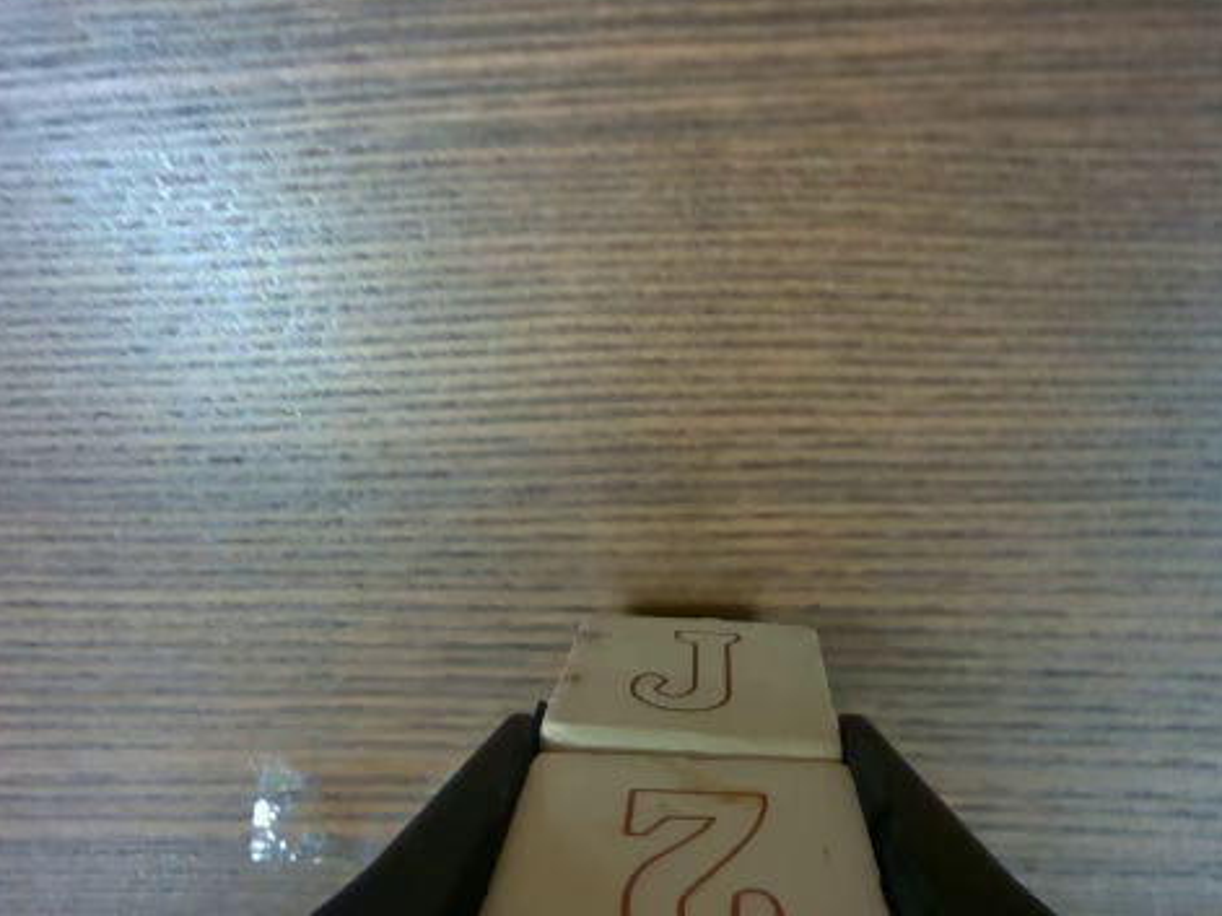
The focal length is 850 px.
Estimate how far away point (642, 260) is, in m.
0.11
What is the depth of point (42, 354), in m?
0.12
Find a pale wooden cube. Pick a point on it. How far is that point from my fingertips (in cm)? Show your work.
Where the fingertips would meet: pixel (685, 756), depth ~ 9.5 cm
Pale wooden cube: pixel (652, 836), depth ~ 6.9 cm
Forward = object depth - fingertip depth = 6.9 - 9.5 = -2.6 cm
Right of the fingertips ~ -0.3 cm
Down from the fingertips ~ -0.3 cm
Straight-line distance = sqrt(forward**2 + right**2 + down**2) = sqrt((-2.6)**2 + (-0.3)**2 + (-0.3)**2) = 2.6 cm
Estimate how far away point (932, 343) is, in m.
0.11
